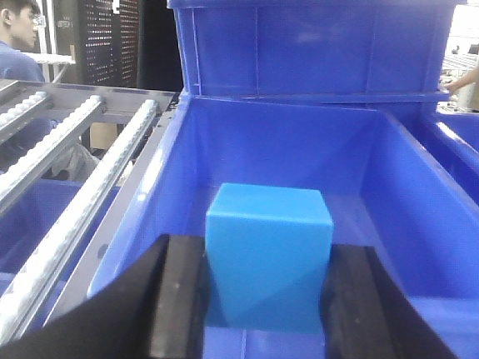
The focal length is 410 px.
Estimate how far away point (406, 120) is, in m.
0.735
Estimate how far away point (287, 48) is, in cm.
68.1
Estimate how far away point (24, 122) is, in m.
1.033
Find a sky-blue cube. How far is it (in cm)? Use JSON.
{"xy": [268, 251], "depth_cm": 11.1}
